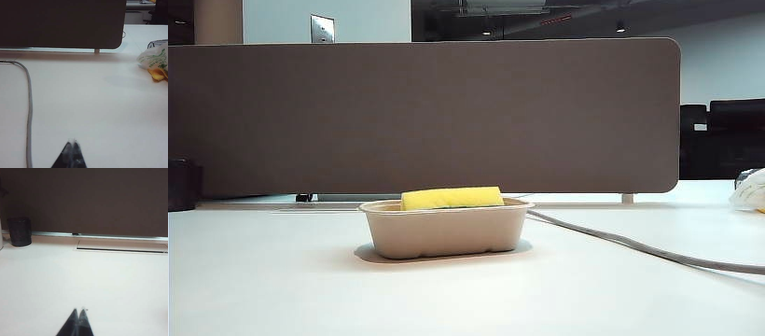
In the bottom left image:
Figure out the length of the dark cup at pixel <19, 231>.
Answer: 4.4 in
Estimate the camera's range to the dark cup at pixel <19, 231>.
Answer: 23.2 in
